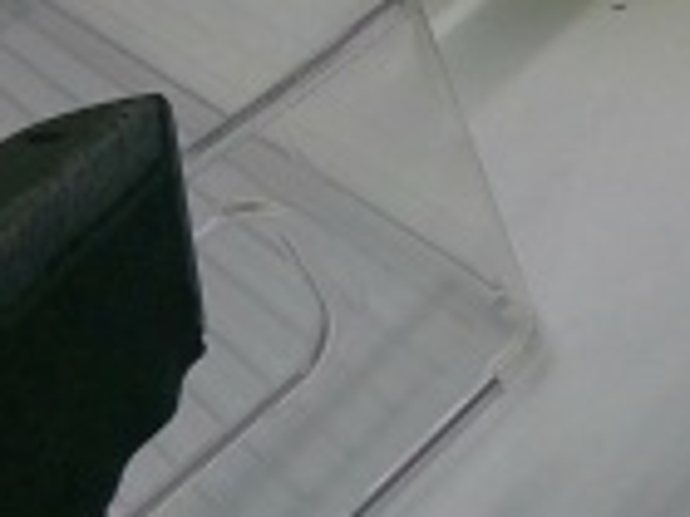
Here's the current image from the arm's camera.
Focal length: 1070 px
* **pixel (303,470) observed depth:** 0.193m
* **true distance pixel (110,71) to pixel (495,46):** 0.109m
* **real distance pixel (465,86) to pixel (66,337):** 0.182m
* **camera range gap pixel (465,86) over pixel (485,228):** 0.083m
* **pixel (130,228) to pixel (485,228) dist:** 0.089m
